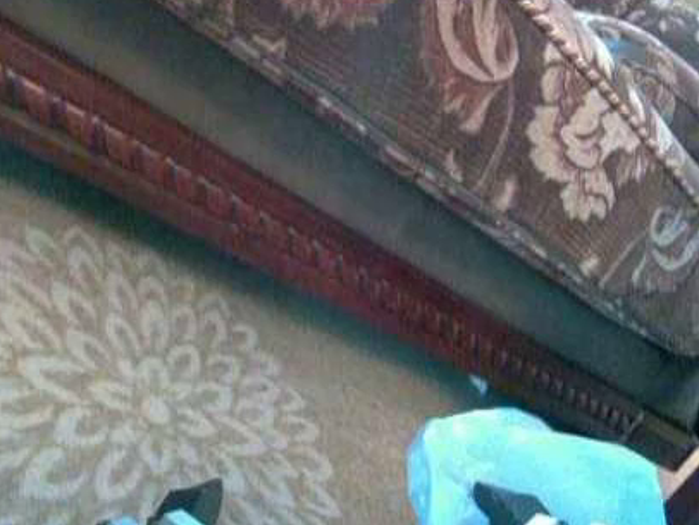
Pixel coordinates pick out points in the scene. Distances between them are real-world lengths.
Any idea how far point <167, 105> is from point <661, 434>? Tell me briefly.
The distance separating point <167, 105> and point <661, 434> is roughly 1.11 m.

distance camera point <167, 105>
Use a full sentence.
Relative to the camera, point <167, 105> sits at a depth of 0.59 m.

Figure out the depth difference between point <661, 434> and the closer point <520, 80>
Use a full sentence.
Point <661, 434> is farther from the camera than point <520, 80> by 0.55 m.

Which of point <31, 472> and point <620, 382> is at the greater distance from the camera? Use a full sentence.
Of point <31, 472> and point <620, 382>, the camera is farther from point <620, 382>.

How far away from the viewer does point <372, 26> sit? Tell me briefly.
The depth at point <372, 26> is 0.55 m.

